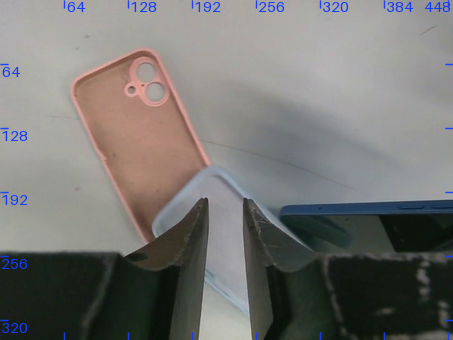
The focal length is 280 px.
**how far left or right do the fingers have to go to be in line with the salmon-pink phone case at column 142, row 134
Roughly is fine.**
It comes to 7 cm left.

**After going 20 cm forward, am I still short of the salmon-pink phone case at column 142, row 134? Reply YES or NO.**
NO.

